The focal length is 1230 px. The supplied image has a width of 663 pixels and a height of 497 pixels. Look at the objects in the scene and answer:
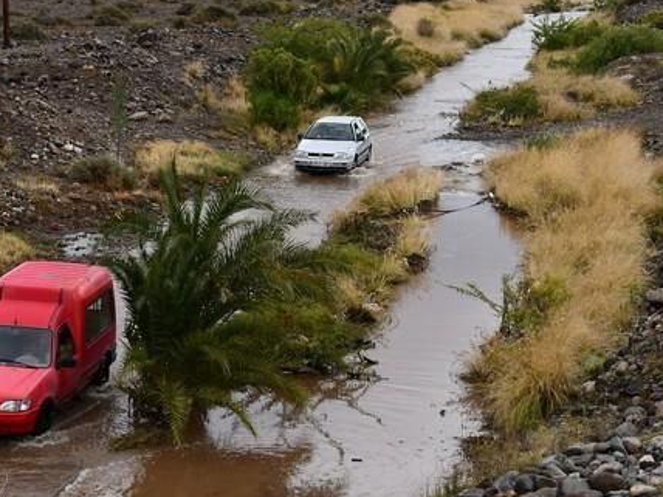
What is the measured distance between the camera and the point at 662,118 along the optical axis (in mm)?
35164

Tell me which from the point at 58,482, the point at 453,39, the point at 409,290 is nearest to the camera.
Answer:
the point at 58,482

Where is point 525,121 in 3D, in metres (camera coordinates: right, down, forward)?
(6.05, -3.96, 38.26)

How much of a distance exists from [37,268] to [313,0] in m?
57.4

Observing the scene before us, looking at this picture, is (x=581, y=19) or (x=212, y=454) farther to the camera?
(x=581, y=19)

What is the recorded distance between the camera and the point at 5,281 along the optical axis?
1555 cm

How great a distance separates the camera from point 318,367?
17.7m

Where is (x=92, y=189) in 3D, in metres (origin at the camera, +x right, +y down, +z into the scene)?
(-5.19, -1.28, 26.59)

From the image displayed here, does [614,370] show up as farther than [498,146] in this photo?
No

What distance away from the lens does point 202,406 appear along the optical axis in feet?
51.3

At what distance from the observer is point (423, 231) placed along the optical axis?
2437 centimetres

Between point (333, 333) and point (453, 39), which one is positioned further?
point (453, 39)

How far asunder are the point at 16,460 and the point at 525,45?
172 feet

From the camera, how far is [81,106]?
3232 centimetres

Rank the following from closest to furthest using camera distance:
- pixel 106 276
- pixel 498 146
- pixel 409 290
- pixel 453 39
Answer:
pixel 106 276 → pixel 409 290 → pixel 498 146 → pixel 453 39

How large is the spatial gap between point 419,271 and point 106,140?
1089 centimetres

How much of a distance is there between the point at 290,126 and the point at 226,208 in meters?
20.8

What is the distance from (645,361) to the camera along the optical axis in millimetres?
16768

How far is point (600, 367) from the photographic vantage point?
657 inches

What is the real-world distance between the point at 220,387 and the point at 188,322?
96 cm

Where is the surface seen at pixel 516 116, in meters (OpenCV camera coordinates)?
(5.81, -4.13, 38.54)

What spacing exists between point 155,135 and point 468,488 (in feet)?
71.0

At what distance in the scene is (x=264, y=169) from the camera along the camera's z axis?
31861 millimetres
